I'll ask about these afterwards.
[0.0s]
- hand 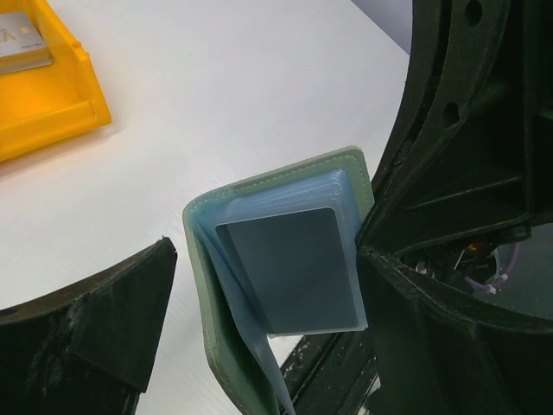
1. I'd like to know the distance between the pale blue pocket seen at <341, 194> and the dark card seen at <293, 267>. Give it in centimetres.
4.2
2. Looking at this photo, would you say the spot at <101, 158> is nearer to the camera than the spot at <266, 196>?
no
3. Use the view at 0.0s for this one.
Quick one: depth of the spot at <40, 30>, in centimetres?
36.5
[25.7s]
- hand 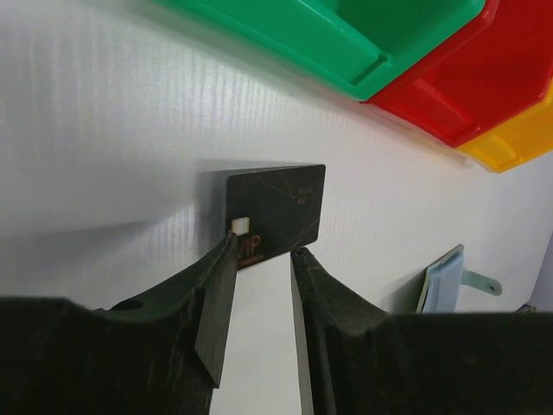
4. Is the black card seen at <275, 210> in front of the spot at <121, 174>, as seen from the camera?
no
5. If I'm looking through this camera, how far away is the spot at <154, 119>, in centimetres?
14.5
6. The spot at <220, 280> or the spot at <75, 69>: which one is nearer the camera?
spot at <220, 280>
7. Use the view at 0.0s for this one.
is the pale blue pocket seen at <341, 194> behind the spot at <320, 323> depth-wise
no
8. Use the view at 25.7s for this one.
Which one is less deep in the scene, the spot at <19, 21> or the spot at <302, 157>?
spot at <19, 21>
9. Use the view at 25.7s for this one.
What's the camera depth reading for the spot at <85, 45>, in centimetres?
12.3
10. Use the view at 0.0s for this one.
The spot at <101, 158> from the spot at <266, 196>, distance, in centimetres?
30.0
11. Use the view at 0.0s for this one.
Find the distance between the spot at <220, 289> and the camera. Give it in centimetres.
14.6
